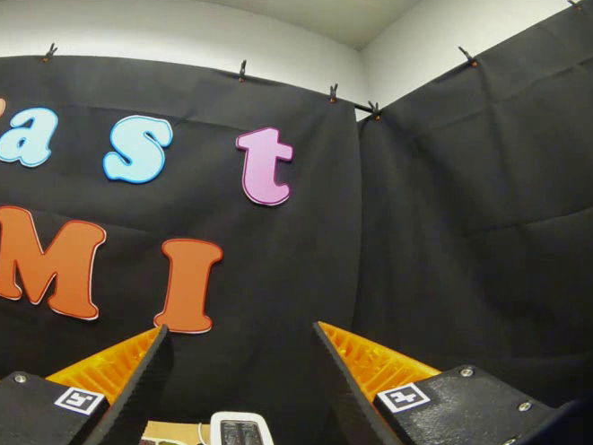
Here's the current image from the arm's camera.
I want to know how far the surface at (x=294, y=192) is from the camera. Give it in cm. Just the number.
85.5

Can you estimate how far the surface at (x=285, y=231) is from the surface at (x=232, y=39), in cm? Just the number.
200.9

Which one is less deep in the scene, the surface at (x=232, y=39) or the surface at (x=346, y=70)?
surface at (x=232, y=39)

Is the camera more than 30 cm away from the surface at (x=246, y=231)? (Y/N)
Y

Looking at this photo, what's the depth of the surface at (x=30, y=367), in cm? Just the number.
44.1

